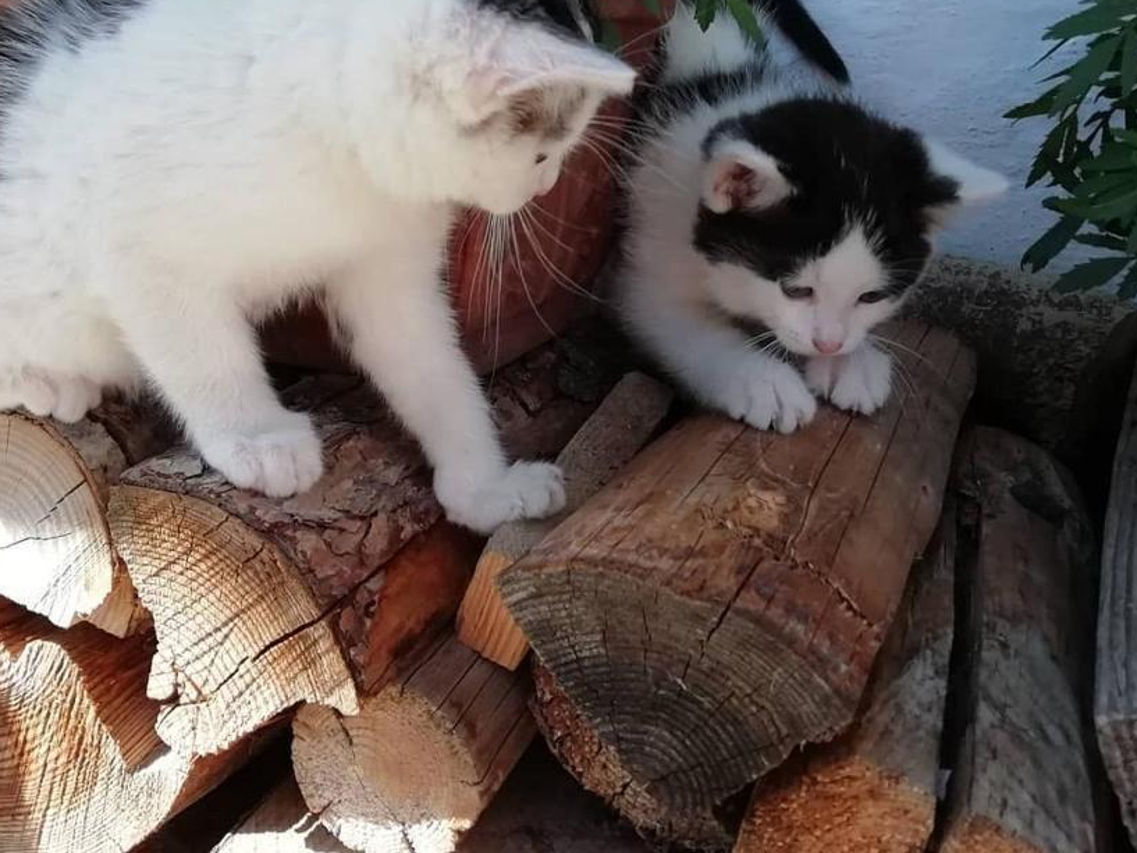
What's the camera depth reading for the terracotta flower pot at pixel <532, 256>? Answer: Approximately 70 centimeters.
